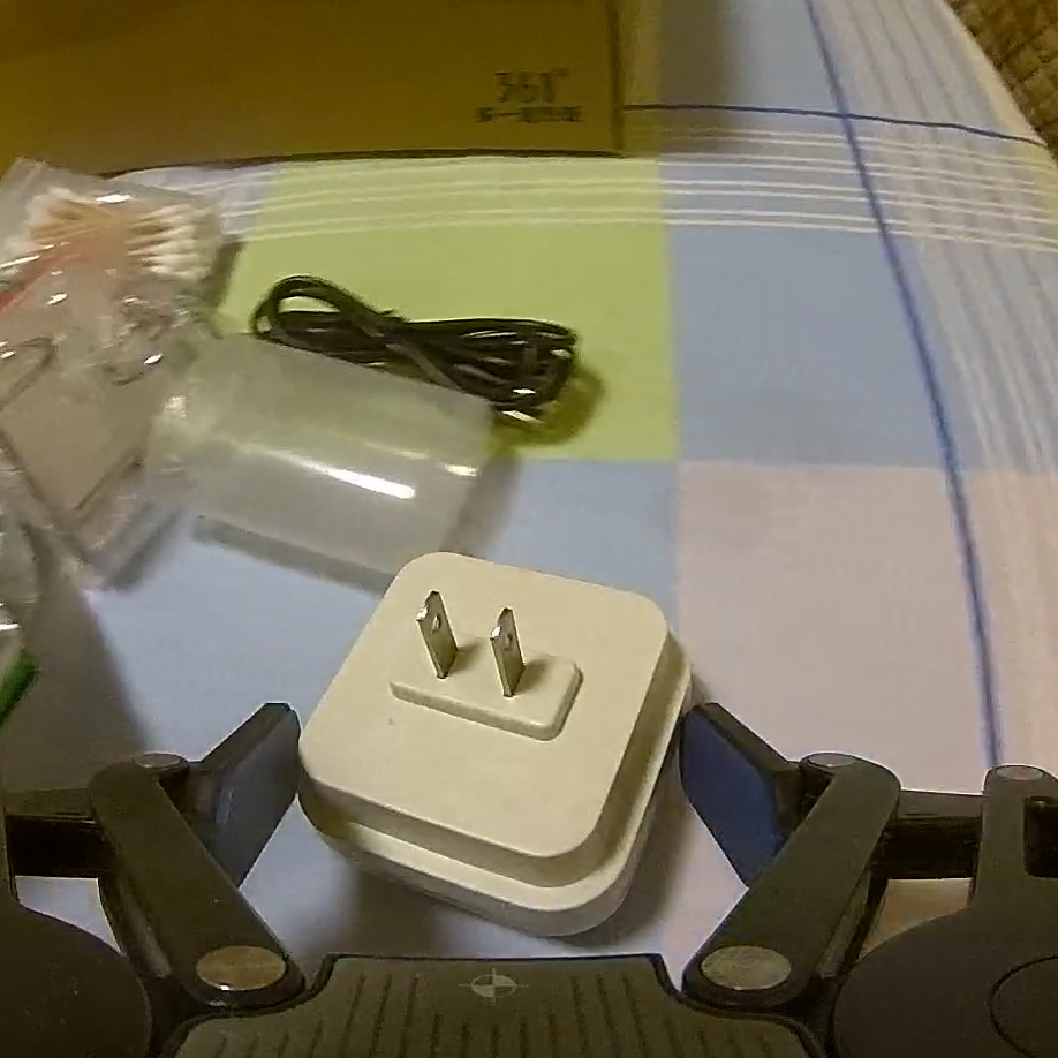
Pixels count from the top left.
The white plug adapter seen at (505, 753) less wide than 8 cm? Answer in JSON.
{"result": true}
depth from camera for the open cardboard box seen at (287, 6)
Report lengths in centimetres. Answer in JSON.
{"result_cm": 24.9}
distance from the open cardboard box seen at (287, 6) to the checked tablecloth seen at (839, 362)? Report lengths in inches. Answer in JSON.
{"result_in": 8.4}
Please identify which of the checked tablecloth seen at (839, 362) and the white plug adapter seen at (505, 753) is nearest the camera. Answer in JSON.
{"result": "white plug adapter"}
